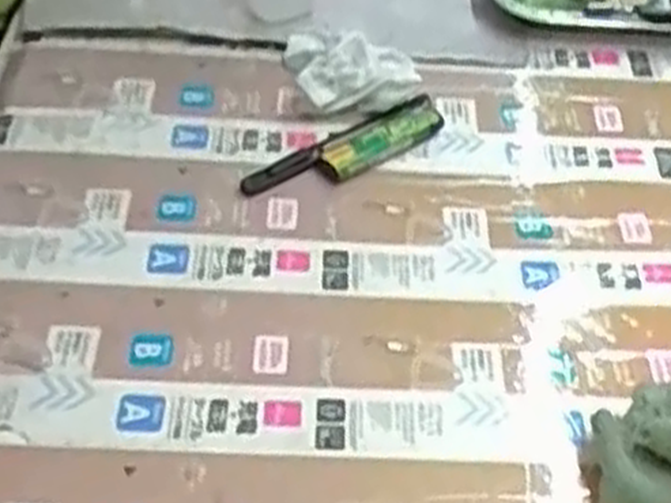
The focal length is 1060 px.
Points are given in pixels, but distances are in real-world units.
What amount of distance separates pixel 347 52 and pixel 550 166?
135mm

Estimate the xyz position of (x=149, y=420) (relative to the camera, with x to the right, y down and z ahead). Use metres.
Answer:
(-0.083, 0.075, 0.473)

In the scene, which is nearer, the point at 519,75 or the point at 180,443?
the point at 180,443

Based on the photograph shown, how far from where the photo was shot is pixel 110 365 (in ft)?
1.62

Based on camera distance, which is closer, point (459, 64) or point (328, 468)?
point (328, 468)

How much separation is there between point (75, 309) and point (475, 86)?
0.28m

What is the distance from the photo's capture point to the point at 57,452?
463 millimetres

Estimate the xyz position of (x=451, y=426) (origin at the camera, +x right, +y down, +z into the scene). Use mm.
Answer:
(53, 80, 479)

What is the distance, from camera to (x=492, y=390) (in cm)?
49.6

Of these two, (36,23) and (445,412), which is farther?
(36,23)

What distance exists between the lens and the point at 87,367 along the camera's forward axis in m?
0.49

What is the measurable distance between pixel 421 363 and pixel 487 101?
0.20 meters

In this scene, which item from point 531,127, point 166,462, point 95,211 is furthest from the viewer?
point 531,127

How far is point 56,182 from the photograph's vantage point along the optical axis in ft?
1.88

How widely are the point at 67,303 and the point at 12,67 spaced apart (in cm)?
19.9

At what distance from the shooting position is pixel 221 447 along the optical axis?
1.544 ft

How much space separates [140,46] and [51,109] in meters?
0.08

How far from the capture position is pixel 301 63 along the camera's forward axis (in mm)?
635

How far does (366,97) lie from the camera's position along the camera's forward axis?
62.1 cm

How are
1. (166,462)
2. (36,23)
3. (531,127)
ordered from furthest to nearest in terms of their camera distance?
(36,23), (531,127), (166,462)

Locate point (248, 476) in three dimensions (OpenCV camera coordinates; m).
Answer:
(-0.038, 0.098, 0.459)

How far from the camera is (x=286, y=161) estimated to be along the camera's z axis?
1.927ft

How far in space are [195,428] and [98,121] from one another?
0.724 feet
